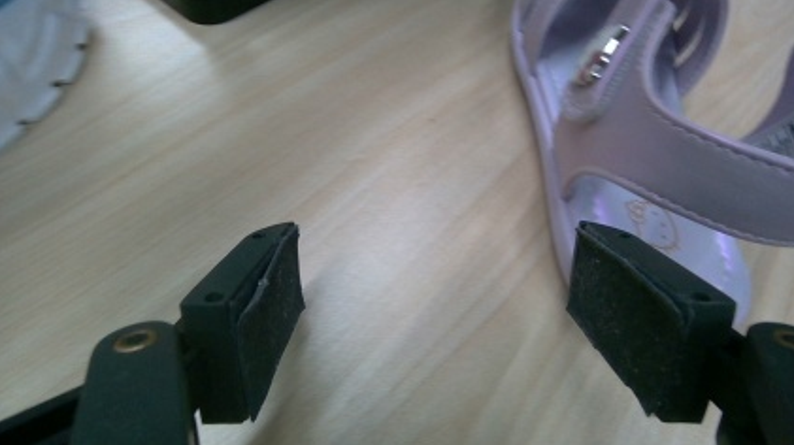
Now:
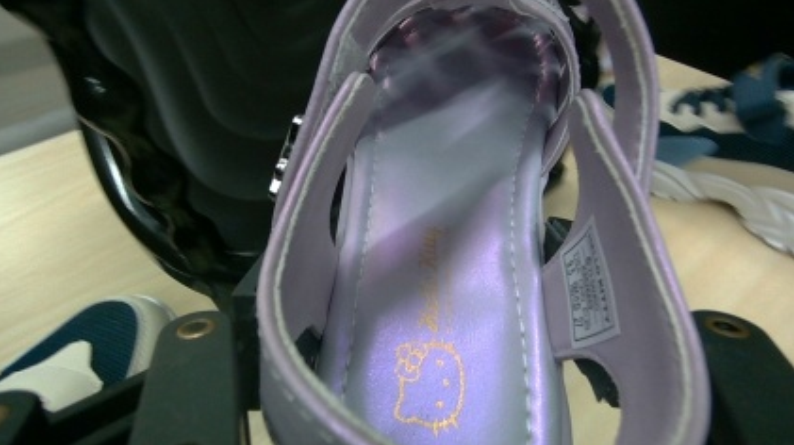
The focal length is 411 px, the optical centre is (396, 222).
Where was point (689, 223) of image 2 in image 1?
out of view
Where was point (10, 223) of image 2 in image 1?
out of view
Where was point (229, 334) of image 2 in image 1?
on the gripper
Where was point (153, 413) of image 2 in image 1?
on the gripper
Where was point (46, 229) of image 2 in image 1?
out of view
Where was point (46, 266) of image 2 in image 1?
out of view
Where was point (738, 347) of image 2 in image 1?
on the gripper
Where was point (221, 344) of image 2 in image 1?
on the gripper
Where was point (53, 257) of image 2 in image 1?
out of view
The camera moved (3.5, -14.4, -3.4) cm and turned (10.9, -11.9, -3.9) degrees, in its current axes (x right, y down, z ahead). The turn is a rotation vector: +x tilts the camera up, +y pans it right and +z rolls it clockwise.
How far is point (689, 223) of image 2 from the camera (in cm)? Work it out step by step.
Same point in image 1: out of view, so can't triangulate
Estimated depth ≈ 29.7 cm
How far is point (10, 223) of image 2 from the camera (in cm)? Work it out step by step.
Same point in image 1: out of view, so can't triangulate
Estimated depth ≈ 31.7 cm
